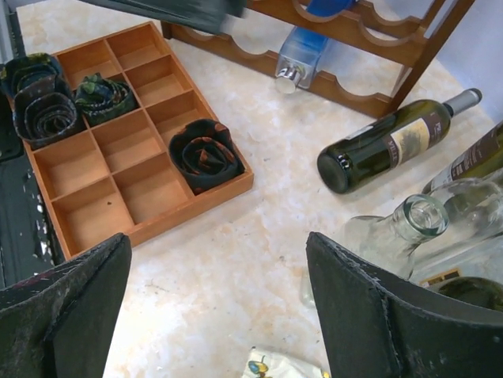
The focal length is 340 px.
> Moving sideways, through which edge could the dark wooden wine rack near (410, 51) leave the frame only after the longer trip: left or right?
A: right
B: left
B
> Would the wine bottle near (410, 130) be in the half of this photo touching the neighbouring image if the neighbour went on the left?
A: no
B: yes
A
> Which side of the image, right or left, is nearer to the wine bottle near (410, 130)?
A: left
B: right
B
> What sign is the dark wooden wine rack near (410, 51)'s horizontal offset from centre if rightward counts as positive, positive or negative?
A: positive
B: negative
A
